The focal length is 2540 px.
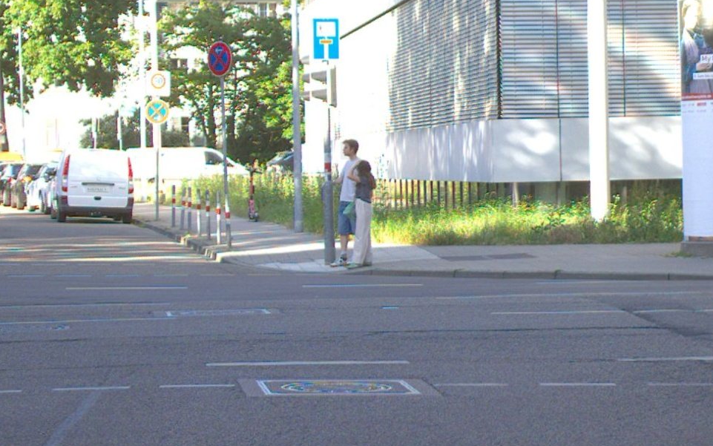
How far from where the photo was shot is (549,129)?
1846 inches

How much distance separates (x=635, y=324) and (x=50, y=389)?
718 cm

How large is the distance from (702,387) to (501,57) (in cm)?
3277

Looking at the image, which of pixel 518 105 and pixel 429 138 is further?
pixel 429 138

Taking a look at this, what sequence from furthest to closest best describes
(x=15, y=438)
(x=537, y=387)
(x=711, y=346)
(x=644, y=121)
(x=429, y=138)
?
(x=429, y=138)
(x=644, y=121)
(x=711, y=346)
(x=537, y=387)
(x=15, y=438)

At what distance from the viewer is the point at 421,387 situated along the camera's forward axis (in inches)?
663

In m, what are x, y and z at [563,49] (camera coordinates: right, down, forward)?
(3.83, -3.20, 47.05)

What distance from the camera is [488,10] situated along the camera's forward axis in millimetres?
50893

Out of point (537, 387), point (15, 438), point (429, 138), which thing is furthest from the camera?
point (429, 138)

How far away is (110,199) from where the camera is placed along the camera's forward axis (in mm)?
62949

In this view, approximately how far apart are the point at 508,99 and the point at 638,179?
3.25 meters

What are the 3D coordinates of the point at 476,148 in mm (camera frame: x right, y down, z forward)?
(2482, -1535, 52414)

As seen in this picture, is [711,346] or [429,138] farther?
[429,138]

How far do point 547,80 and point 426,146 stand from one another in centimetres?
1436

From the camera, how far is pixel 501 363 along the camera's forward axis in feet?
61.1

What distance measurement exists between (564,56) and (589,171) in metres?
2.15

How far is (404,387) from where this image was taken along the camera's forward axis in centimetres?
1686

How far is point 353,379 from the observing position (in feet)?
57.0

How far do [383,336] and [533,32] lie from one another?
26.3 metres

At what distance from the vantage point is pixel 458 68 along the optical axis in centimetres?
5638

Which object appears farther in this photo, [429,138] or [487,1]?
[429,138]

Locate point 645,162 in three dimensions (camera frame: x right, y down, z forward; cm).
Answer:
(536, -112, 4710)

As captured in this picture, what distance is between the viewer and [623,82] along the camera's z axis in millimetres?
43094
